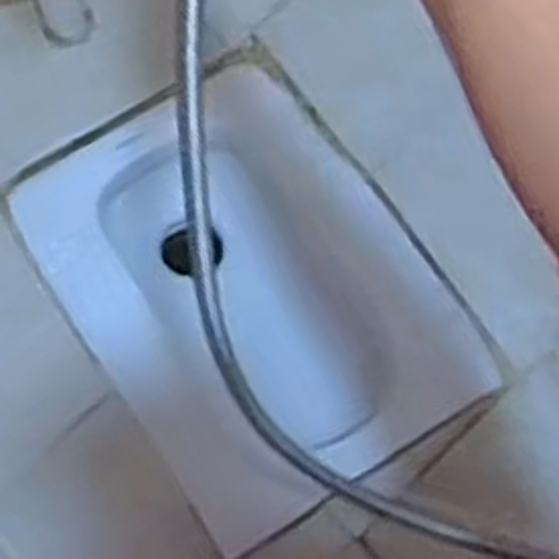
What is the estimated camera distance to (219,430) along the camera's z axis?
136.7 centimetres

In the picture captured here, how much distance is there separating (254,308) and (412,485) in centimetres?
26.4

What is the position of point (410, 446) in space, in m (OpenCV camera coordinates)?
(0.145, 0.186, 1.405)

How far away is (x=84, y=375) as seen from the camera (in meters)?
1.400

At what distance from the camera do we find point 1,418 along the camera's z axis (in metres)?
1.397

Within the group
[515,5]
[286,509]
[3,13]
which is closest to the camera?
[515,5]

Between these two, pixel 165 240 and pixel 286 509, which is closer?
pixel 286 509

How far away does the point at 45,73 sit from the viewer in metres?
1.524

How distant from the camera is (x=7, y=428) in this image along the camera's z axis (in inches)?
54.69

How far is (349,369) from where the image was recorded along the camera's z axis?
1.431 m

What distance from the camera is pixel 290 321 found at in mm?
1441

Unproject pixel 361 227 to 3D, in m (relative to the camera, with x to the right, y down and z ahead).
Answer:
(0.097, -0.062, 1.481)

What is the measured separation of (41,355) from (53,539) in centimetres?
21.0

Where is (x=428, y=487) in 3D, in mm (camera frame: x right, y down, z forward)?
(164, 229, 1397)

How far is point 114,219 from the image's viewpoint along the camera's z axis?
1.571 meters

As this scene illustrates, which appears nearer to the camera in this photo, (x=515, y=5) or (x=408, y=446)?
(x=515, y=5)

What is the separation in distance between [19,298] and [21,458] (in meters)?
0.190

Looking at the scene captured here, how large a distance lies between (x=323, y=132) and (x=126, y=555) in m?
0.569

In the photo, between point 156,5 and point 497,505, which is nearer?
point 497,505

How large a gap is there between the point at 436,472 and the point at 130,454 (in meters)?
0.341

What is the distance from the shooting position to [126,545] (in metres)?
1.347

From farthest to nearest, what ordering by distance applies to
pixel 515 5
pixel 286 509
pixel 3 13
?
pixel 3 13, pixel 286 509, pixel 515 5

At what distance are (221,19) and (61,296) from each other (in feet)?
1.327
